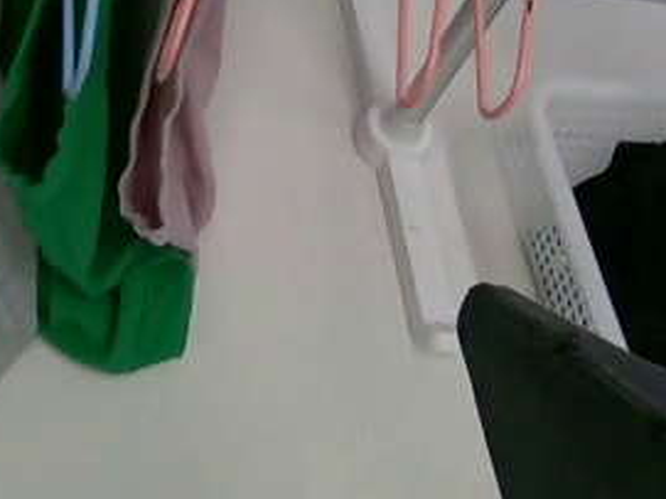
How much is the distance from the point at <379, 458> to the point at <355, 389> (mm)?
48 mm
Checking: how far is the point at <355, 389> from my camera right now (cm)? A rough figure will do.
67 cm
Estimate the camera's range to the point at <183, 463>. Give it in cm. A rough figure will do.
60 cm
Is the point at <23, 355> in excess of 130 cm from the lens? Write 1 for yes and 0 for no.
0
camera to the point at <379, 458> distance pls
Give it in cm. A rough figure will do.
65 cm
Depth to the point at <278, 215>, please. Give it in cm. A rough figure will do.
71 cm
